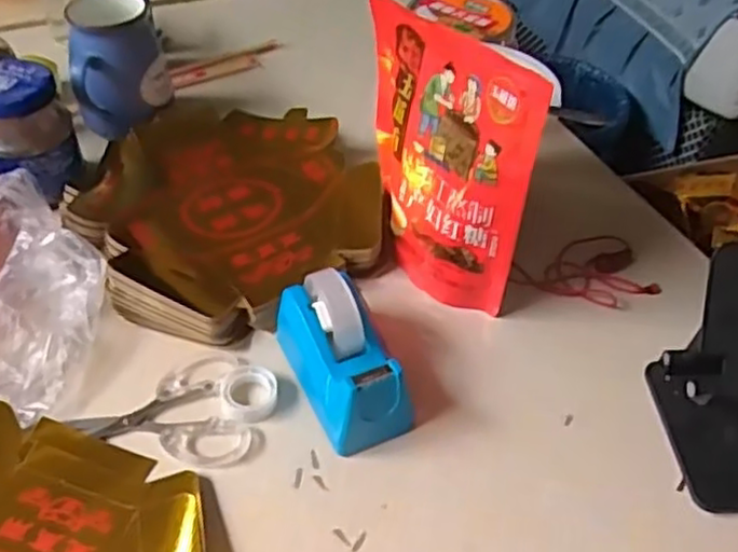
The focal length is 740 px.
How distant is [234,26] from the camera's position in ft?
2.811

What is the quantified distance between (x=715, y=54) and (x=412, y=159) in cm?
83.0

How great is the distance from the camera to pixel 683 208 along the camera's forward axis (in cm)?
111.5

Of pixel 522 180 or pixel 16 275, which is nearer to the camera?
pixel 522 180

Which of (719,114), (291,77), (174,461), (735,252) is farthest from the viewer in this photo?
(719,114)

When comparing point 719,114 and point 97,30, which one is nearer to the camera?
point 97,30

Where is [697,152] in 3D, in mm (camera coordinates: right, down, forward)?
(545, -205, 1234)

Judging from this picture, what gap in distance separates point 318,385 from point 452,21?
38.1 centimetres

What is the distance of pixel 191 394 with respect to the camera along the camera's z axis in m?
0.485

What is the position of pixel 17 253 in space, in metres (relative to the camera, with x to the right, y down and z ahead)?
(-0.243, -0.015, 0.516)

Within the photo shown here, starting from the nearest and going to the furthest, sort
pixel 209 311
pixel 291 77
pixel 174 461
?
pixel 174 461 → pixel 209 311 → pixel 291 77

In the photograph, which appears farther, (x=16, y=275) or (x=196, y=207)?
(x=196, y=207)

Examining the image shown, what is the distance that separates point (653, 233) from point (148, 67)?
1.495 feet

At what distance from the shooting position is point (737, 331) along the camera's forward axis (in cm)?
42.6

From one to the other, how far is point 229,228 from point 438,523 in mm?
279

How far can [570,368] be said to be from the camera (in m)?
0.517

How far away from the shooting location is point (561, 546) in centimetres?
42.3

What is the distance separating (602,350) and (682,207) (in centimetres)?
68.9

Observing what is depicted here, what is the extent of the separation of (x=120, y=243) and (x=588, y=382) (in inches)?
13.77

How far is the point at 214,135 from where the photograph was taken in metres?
0.659

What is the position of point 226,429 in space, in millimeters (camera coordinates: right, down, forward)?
(-89, 96, 466)

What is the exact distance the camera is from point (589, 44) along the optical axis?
1340 mm

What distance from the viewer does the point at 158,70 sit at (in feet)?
2.172
